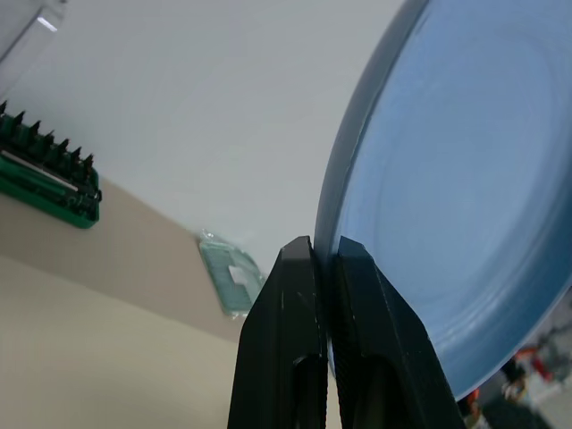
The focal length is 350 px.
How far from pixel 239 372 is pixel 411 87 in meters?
0.090

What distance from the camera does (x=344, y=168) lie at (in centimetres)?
7.4

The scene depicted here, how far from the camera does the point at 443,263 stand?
15.6 cm

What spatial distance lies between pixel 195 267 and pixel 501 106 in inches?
19.74

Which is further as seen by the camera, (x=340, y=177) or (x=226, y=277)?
(x=226, y=277)

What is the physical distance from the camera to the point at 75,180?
0.408 m

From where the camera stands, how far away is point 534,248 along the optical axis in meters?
0.185

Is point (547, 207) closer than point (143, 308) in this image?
Yes

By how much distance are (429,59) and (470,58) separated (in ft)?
0.062

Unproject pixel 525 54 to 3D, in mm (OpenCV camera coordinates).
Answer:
(85, -58, 121)

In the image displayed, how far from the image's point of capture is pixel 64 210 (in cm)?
37.5

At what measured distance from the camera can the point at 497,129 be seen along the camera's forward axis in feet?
0.441

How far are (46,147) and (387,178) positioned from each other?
0.423 m

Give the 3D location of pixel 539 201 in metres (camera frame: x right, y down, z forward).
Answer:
(0.130, -0.009, 0.177)

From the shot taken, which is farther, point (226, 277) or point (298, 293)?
point (226, 277)

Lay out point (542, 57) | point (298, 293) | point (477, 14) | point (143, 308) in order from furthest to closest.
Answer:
1. point (143, 308)
2. point (542, 57)
3. point (477, 14)
4. point (298, 293)

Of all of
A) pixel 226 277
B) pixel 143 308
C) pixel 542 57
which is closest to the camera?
pixel 542 57

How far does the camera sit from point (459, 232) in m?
0.153

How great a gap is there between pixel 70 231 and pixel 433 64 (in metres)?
0.397

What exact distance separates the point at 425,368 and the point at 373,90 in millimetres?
54

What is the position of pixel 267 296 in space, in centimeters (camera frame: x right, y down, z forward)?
(-0.3, 1.6, 7.1)

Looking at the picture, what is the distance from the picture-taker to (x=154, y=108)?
0.465m

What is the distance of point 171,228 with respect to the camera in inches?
22.81
